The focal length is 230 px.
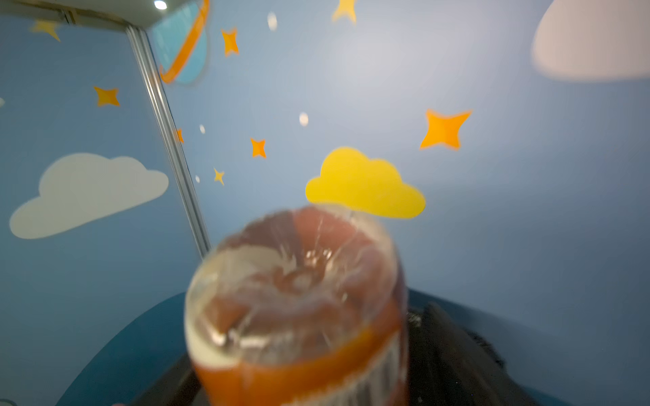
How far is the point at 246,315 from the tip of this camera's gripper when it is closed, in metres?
0.057

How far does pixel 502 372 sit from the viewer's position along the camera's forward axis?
0.062m

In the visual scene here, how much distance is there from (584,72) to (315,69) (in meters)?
0.355

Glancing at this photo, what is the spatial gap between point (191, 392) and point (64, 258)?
2.421 feet

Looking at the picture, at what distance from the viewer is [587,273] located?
31.6cm

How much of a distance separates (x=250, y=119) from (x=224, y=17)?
0.623ft

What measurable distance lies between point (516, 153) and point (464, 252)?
6.65 inches

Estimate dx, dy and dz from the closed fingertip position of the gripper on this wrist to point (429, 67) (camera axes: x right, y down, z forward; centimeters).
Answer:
(15.1, -21.0, 23.5)

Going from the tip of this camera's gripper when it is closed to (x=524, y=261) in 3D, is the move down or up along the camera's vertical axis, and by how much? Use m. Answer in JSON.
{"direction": "down", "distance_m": 0.057}

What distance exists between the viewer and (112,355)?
62.0 centimetres

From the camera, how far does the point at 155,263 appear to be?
683 mm

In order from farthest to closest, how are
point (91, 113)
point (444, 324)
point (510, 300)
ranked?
1. point (91, 113)
2. point (510, 300)
3. point (444, 324)

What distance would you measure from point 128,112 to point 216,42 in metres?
0.314

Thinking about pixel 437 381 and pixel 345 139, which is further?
pixel 345 139

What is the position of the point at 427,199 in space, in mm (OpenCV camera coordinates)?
(176, 20, 391)

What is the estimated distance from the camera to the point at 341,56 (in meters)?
0.382

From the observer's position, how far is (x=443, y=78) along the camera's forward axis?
0.325 metres

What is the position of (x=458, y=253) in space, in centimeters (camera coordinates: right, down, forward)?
(23.1, 11.0, 39.6)

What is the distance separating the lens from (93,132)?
1.778 feet

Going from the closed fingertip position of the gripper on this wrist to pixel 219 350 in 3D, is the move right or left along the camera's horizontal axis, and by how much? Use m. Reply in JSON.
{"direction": "left", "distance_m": 0.019}

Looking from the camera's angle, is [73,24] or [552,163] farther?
[73,24]

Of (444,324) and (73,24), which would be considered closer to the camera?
(444,324)

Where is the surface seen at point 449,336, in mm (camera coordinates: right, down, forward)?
(42, 47, 77)

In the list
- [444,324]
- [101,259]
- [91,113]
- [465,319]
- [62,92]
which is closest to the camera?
[444,324]

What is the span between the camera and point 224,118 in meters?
0.561

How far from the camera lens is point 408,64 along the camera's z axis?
34.1cm

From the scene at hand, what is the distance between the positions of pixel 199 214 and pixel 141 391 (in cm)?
49.4
